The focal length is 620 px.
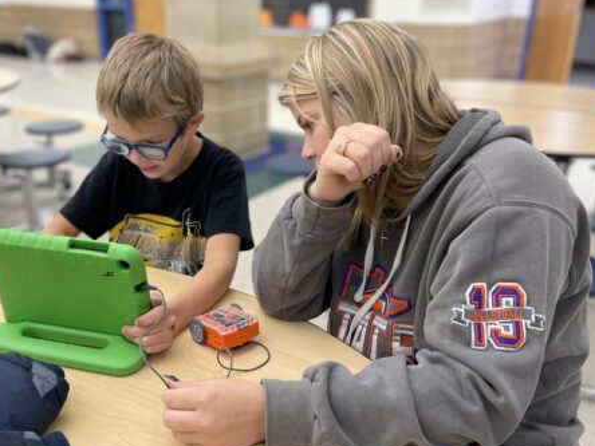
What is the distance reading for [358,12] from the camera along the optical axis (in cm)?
752

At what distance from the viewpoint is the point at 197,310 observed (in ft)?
3.65

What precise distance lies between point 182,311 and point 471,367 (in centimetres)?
50

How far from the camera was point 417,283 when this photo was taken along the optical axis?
1.00m

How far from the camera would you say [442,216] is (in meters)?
0.90

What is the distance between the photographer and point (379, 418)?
0.77m

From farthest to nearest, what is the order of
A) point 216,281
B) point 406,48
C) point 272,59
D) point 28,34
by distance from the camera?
1. point 28,34
2. point 272,59
3. point 216,281
4. point 406,48

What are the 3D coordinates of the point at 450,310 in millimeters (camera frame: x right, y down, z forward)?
(199, 114, 816)

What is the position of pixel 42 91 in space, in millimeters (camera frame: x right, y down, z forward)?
(-3094, -1592, 7398)

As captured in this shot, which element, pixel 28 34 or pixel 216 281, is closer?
pixel 216 281

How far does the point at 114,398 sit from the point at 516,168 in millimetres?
641

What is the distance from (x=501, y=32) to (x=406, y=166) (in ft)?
26.1

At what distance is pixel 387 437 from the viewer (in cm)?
77

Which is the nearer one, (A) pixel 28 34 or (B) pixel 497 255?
(B) pixel 497 255

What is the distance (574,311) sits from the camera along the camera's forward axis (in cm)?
93

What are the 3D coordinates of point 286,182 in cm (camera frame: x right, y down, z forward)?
(-8, -28, 429)

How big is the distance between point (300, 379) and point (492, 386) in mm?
254

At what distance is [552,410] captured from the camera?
3.14ft

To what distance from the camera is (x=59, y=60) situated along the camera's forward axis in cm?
963

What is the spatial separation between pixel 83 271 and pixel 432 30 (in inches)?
269

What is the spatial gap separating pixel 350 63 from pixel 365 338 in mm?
456

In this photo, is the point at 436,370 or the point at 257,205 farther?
the point at 257,205

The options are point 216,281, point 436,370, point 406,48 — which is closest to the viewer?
point 436,370
